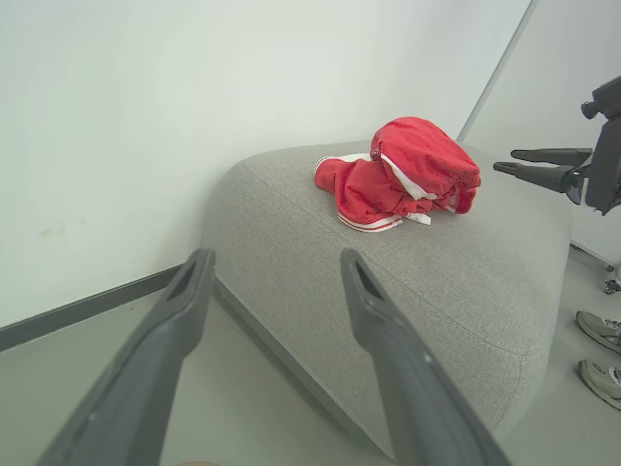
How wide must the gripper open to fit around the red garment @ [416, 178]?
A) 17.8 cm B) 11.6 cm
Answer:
A
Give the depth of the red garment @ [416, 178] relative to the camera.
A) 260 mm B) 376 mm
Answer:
B
